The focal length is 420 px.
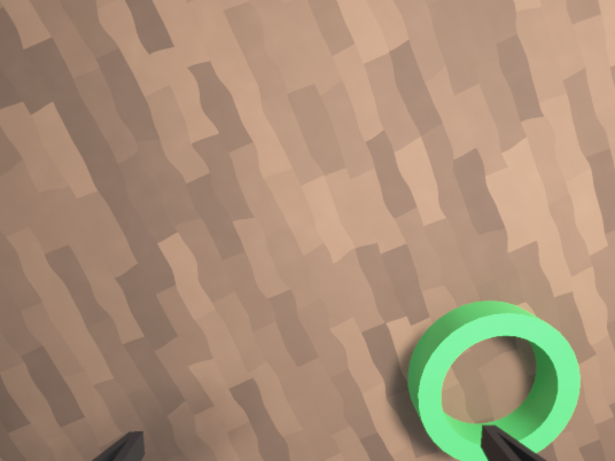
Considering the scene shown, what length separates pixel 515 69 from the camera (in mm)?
252

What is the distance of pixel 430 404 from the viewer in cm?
25.8

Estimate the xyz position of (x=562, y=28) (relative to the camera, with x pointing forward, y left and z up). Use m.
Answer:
(0.249, -0.153, 0.121)

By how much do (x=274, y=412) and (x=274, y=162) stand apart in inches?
6.55

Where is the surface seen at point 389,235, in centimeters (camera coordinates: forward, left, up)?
(26.5, -5.2, -0.4)

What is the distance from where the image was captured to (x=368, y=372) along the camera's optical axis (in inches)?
10.97

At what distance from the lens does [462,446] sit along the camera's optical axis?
10.37 inches

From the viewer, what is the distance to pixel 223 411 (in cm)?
27.9

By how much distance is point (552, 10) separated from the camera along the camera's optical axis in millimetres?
248

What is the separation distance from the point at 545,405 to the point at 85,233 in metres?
0.313

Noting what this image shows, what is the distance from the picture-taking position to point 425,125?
25.5cm

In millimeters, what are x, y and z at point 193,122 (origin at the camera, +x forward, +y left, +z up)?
(250, 67, 64)

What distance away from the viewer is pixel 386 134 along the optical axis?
0.255 m

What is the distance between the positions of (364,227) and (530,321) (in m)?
0.117

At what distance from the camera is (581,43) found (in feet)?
0.824

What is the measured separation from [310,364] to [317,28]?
20.9 centimetres

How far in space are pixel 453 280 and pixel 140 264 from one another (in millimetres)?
200
